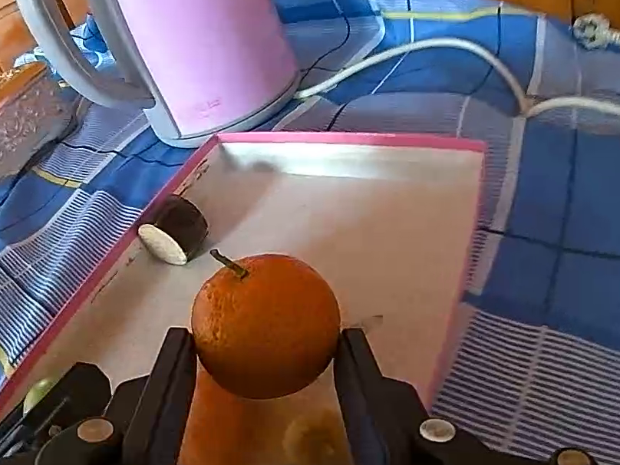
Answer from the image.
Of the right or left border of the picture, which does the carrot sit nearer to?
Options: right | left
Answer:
left
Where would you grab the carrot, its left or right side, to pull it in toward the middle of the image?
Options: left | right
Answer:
right
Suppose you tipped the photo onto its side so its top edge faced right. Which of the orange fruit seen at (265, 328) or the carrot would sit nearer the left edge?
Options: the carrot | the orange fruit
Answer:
the carrot
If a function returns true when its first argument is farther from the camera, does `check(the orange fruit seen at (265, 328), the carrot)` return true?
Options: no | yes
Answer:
no
